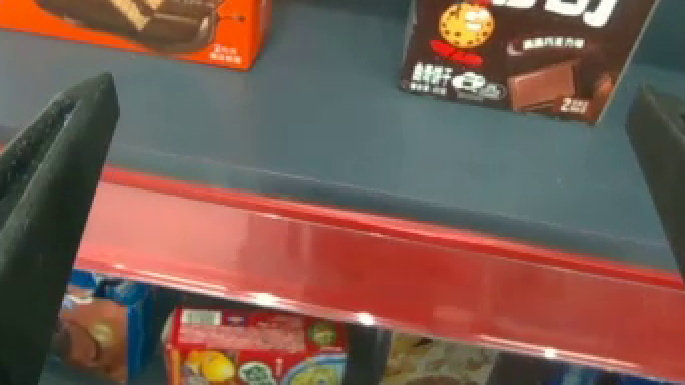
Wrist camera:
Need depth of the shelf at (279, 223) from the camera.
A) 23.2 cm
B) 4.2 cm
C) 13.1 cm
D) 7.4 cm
A
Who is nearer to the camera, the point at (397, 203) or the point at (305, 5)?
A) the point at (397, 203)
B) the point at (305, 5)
A
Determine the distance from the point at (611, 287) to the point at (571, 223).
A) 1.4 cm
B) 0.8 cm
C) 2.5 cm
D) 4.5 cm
C
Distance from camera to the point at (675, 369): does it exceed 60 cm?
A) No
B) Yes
A
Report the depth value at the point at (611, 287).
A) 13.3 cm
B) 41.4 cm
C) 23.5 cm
C
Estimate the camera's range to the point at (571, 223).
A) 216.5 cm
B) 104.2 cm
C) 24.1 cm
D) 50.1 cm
C
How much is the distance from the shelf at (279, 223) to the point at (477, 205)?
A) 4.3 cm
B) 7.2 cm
B
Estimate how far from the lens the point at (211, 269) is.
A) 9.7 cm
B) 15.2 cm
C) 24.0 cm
C
